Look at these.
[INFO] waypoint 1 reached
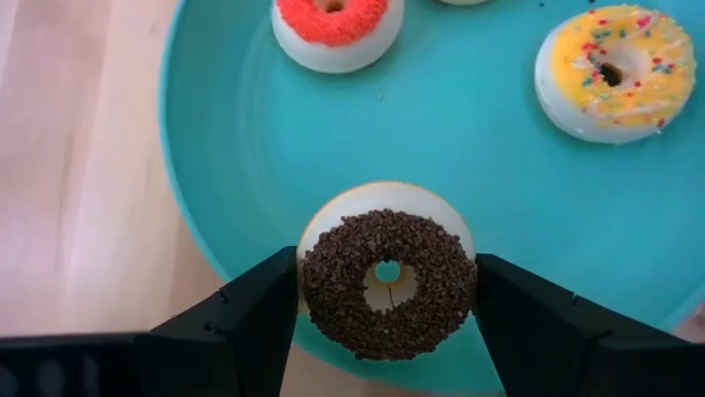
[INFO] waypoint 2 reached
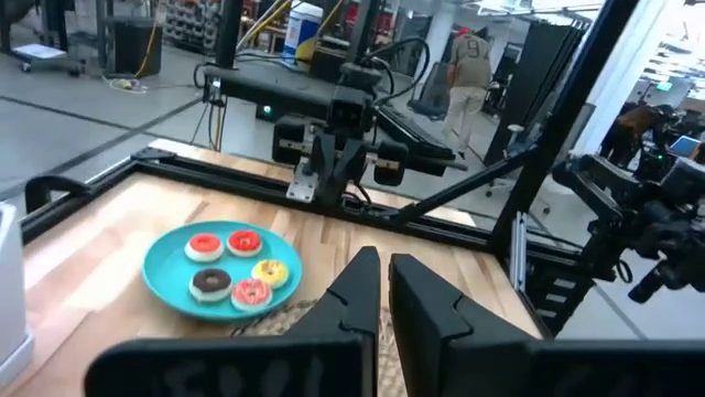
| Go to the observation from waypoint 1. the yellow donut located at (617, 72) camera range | 126 mm |
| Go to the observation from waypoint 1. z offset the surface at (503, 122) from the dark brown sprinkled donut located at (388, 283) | 40 mm |
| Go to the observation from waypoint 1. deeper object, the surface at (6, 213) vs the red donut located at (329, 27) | the surface at (6, 213) |
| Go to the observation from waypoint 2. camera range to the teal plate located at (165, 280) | 439 mm |
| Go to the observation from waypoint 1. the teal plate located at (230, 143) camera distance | 134 mm |
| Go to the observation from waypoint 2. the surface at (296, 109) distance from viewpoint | 964 mm |
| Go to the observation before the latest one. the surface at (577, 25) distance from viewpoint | 120 mm |
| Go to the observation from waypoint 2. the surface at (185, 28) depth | 5069 mm |
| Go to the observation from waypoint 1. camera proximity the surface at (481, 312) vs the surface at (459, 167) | the surface at (481, 312) |
